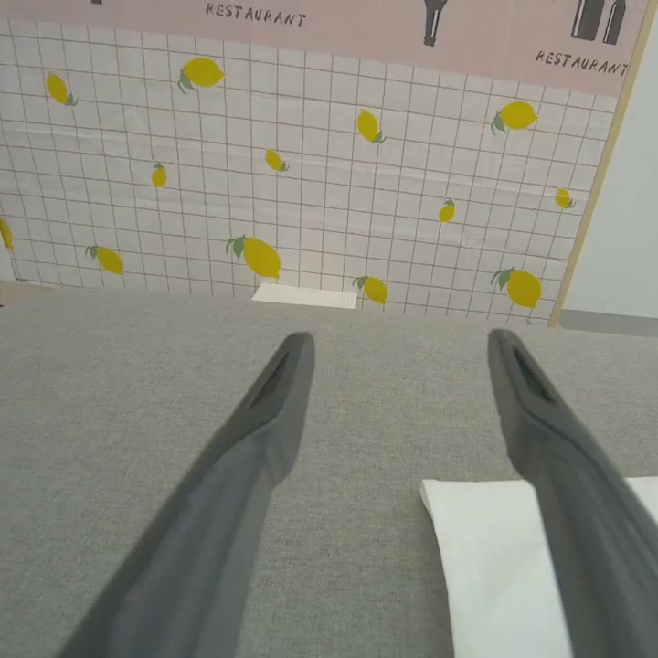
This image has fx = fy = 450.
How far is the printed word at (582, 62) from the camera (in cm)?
85.0
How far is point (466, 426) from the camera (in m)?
0.340
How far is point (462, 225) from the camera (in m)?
0.954
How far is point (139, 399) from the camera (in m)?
0.334
